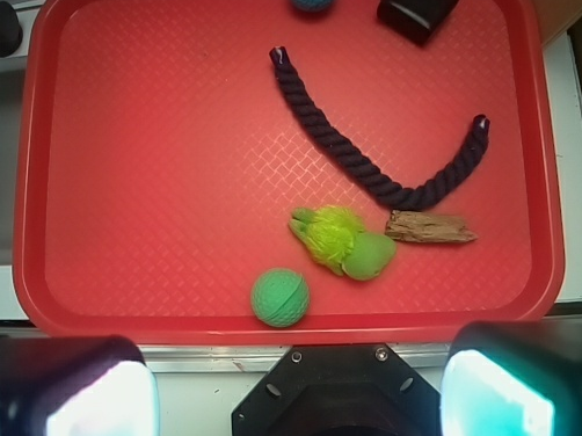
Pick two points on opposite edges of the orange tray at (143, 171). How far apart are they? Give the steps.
Real span ≈ 42.3 cm
Opposite edges: (20, 154), (552, 145)
Span in the image = √((552 - 20)² + (154 - 145)²) = 532 px
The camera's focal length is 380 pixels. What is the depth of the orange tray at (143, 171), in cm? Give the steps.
Distance from the camera = focal length × real span / span in the image = 380 × 42.3 / 532 = 30.2 cm
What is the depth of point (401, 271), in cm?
29.5
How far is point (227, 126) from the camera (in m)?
0.311
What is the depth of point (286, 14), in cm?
31.9
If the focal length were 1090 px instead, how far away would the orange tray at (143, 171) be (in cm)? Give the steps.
Distance from the camera = focal length × real span / span in the image = 1090 × 42.3 / 532 = 86.7 cm
